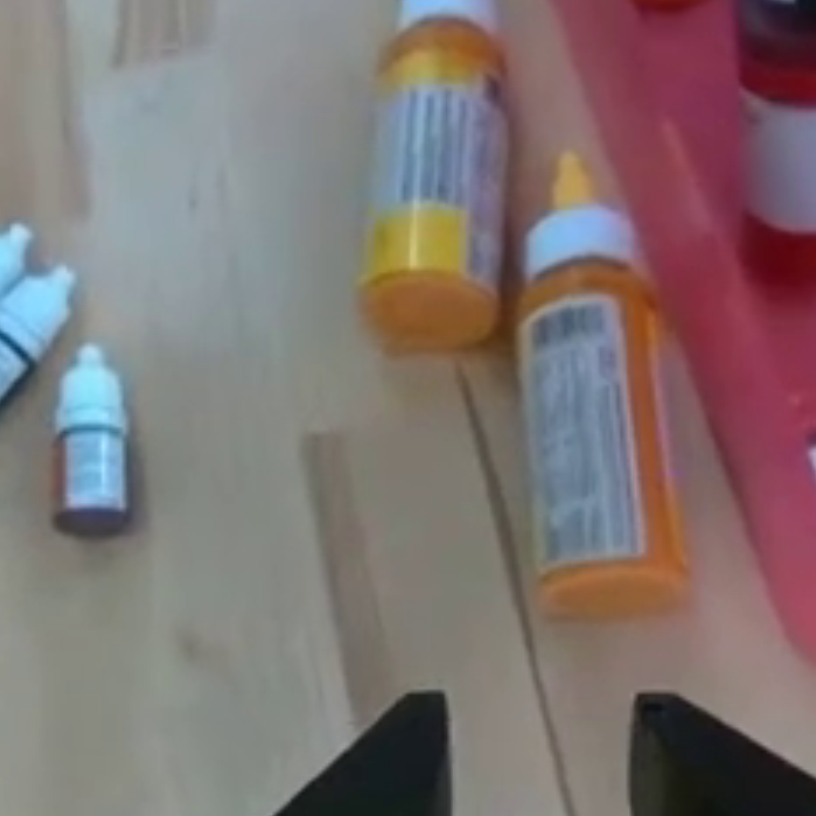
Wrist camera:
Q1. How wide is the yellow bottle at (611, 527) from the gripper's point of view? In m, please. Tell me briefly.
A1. Probably around 0.030 meters.

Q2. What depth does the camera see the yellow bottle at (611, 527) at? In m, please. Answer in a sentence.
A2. I'd estimate 0.244 meters.

